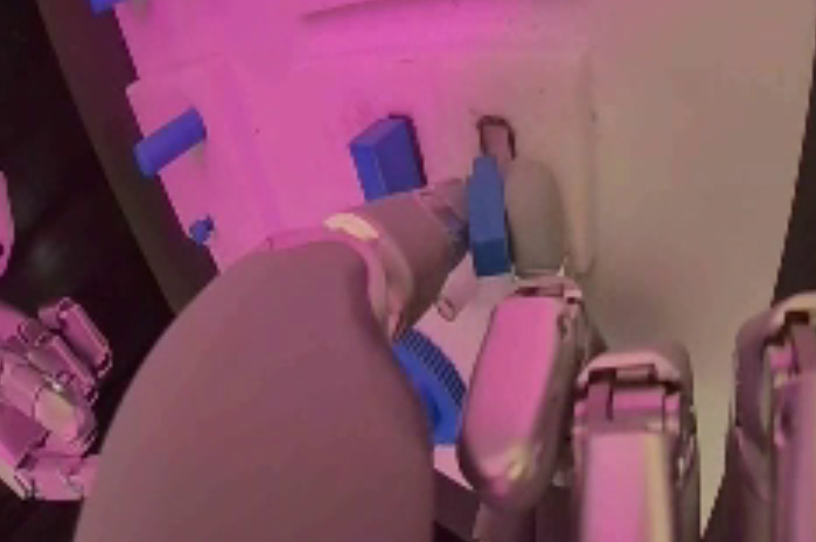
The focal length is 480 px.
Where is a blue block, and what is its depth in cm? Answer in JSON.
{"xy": [386, 155], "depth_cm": 14.5}
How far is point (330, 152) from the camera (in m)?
0.19
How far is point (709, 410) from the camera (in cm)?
14.7
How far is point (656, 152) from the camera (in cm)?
11.6
